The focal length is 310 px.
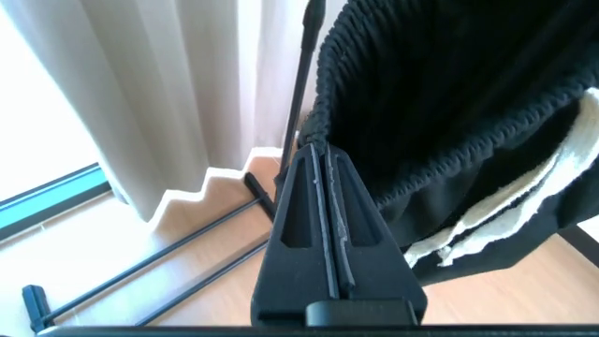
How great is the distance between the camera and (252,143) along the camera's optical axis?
3.992 feet

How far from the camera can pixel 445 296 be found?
1039 millimetres

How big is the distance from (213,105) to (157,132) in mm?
177

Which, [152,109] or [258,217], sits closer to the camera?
[152,109]

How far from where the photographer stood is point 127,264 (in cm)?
97.3

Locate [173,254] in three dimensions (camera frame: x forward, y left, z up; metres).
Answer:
(1.010, 0.407, -0.282)

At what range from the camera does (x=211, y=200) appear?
1143mm

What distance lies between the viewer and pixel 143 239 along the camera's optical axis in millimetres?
1028

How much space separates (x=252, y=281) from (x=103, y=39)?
2.551ft

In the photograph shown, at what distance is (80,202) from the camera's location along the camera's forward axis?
106.6 cm

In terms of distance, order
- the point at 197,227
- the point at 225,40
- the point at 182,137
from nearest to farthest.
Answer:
the point at 225,40, the point at 182,137, the point at 197,227

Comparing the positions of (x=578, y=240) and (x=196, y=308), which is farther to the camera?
(x=578, y=240)

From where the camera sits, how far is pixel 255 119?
1.13m

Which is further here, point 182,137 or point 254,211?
point 254,211

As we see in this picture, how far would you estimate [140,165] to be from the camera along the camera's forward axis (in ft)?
2.94

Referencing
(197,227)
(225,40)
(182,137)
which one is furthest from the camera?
(197,227)

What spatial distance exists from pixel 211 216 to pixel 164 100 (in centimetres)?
49.2

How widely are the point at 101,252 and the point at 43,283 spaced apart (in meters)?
0.17

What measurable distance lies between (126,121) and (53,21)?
0.29 m

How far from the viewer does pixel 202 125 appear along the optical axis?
98.7 centimetres

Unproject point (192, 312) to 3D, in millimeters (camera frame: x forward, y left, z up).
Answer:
(921, 315, -434)

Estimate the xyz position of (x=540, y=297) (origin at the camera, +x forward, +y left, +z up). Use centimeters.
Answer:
(107.3, -87.0, -45.5)

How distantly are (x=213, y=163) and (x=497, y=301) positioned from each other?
3.699 ft
